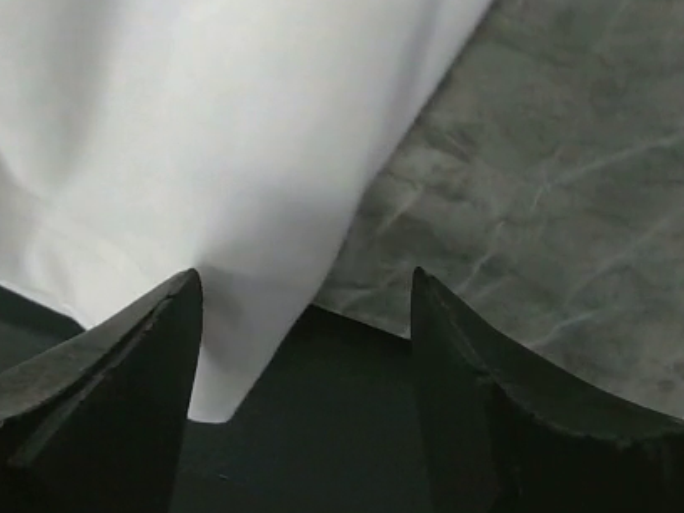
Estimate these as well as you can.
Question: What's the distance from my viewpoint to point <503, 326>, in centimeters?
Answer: 16.7 cm

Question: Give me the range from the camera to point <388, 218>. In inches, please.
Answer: 6.1 in

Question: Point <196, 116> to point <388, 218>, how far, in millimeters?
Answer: 50 mm

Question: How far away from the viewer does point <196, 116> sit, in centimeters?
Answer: 14.2 cm

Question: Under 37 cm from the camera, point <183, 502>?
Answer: yes

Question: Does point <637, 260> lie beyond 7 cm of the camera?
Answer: yes

